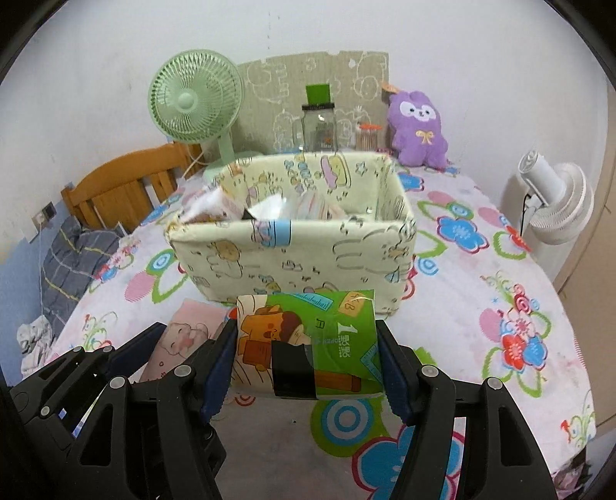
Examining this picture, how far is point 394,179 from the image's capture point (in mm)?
193

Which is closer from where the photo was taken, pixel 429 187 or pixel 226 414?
pixel 226 414

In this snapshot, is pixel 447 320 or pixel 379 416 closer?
pixel 379 416

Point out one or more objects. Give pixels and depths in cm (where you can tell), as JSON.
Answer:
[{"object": "green tissue pack", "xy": [308, 339], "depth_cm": 9.9}, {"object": "white fan", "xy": [558, 208]}, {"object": "fabric storage box", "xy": [293, 254], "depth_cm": 16.6}]

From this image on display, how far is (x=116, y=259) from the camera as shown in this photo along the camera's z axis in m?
0.33

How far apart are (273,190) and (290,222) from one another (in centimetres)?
16.1

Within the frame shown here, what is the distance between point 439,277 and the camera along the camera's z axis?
0.745 ft

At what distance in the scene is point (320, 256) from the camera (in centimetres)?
16.4

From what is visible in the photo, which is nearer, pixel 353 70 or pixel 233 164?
pixel 233 164

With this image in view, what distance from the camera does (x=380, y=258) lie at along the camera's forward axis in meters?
0.16

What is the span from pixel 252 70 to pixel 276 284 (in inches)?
23.89

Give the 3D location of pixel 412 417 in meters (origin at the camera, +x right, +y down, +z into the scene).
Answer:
(0.034, 0.049, 0.058)

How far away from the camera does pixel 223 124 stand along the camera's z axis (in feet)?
1.33

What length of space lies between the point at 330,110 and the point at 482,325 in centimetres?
47.1

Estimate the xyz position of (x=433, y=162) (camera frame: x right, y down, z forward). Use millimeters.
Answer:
(285, -228, 442)

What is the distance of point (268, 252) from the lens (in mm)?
168

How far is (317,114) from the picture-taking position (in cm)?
42.5

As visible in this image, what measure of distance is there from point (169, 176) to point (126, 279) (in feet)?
1.75
